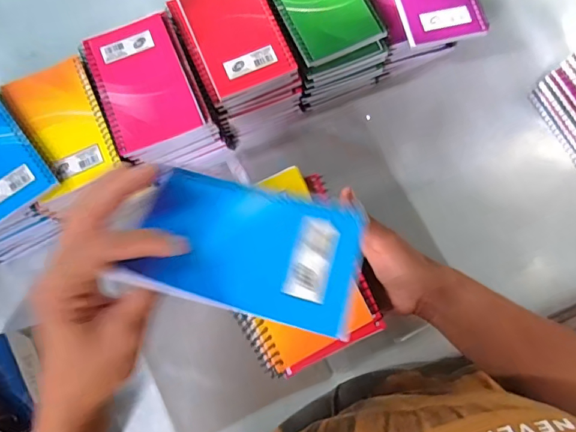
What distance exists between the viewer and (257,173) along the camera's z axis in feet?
1.677

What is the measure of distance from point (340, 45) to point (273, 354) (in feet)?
1.013

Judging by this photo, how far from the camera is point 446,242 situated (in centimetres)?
48.6

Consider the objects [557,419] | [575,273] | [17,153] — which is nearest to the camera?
[557,419]

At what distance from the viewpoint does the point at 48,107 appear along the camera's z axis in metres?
0.427

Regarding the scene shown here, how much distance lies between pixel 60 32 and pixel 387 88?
0.413 meters

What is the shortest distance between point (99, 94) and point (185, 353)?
0.266 meters

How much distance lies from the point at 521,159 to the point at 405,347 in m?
0.239

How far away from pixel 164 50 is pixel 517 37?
415mm

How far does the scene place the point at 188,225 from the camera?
0.267 metres

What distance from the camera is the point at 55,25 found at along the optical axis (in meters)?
0.570

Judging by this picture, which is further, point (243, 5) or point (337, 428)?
point (243, 5)

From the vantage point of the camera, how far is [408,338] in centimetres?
46.2

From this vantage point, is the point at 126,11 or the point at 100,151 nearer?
the point at 100,151

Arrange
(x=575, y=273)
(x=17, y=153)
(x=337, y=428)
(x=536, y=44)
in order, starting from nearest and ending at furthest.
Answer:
(x=337, y=428), (x=17, y=153), (x=575, y=273), (x=536, y=44)

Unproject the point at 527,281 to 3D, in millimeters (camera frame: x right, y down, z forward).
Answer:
(251, 69, 473)

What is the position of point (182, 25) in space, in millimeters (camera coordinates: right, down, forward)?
(-105, -190, 450)

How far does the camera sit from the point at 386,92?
0.527 meters

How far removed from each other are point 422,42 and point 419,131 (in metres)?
0.095

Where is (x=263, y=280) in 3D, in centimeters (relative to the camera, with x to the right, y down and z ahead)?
(-1.4, 3.6, 25.3)

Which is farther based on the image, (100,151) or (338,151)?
(338,151)

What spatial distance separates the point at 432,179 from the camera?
49.2cm

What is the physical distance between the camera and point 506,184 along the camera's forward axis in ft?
1.602
